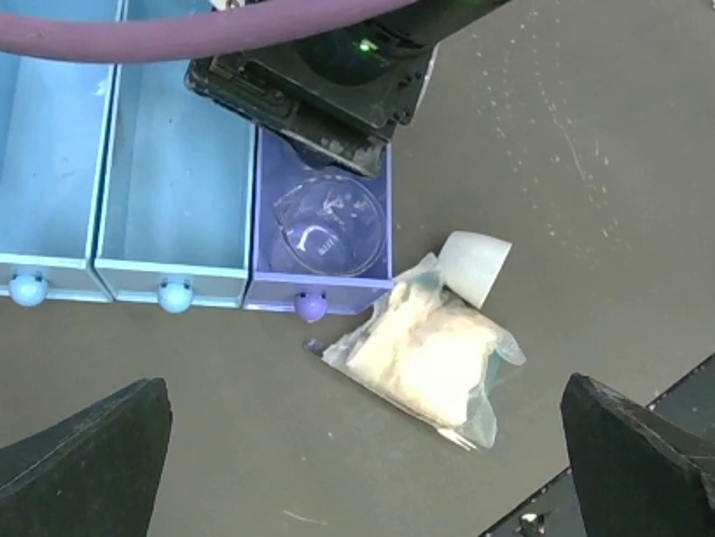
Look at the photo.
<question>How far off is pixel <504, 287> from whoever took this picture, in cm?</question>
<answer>46.0 centimetres</answer>
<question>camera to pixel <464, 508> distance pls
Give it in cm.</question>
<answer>41.4 centimetres</answer>
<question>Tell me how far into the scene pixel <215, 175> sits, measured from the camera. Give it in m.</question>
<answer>0.429 metres</answer>
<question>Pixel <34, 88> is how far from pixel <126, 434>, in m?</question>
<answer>0.362 metres</answer>
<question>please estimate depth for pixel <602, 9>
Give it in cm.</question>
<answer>54.0 centimetres</answer>
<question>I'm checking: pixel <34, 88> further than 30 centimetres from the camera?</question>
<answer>yes</answer>
